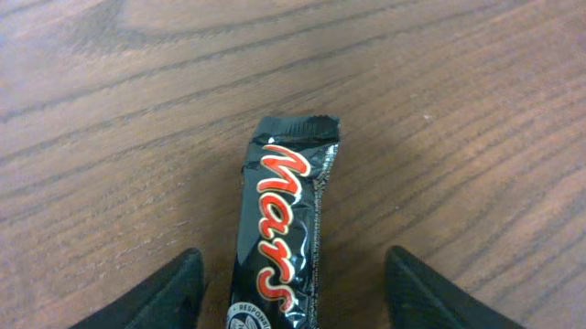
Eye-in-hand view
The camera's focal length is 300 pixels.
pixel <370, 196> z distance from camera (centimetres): 10.8
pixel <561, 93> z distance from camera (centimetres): 11.4
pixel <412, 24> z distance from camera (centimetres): 13.1
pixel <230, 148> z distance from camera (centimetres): 12.0
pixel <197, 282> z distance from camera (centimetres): 9.1
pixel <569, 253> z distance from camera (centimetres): 9.7
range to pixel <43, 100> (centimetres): 13.8
